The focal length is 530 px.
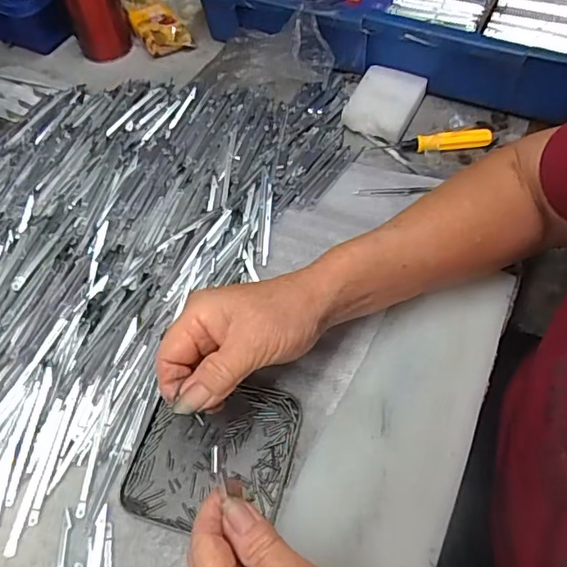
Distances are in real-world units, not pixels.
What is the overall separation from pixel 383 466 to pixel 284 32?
40.0 centimetres

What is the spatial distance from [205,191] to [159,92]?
14.0cm

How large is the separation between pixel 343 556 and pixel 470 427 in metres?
0.119

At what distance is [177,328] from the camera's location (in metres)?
0.292

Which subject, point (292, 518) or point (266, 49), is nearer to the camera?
point (292, 518)

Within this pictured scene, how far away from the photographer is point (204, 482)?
1.138 ft

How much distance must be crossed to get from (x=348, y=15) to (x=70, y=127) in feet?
0.920

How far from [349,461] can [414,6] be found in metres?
0.449

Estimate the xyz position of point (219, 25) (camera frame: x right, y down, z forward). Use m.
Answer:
(-0.069, -0.281, 0.575)

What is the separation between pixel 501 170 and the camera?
1.147 feet

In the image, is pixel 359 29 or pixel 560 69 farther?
pixel 359 29

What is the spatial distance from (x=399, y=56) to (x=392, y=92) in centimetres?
3.3

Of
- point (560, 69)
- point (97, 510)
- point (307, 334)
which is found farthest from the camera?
point (560, 69)

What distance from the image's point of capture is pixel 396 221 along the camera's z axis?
0.346m

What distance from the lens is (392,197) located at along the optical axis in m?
0.463

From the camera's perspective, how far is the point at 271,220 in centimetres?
45.3

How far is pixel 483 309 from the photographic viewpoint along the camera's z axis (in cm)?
39.1

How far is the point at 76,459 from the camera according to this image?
0.354 metres

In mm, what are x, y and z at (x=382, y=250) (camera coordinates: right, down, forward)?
(62, -21, 329)

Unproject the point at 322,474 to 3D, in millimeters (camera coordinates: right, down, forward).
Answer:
(25, 122, 335)

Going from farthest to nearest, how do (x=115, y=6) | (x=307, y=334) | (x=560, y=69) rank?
(x=115, y=6), (x=560, y=69), (x=307, y=334)

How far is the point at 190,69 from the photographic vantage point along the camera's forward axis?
595 millimetres
